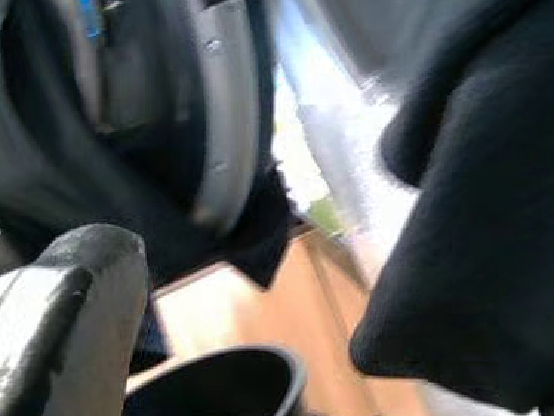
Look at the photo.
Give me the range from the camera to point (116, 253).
3.3 in.
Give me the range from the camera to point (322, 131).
15.1 in.
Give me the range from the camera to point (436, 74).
2.8 in.
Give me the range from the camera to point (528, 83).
2.4 in.
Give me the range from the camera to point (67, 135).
16.5 in.
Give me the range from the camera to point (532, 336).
2.8 in.
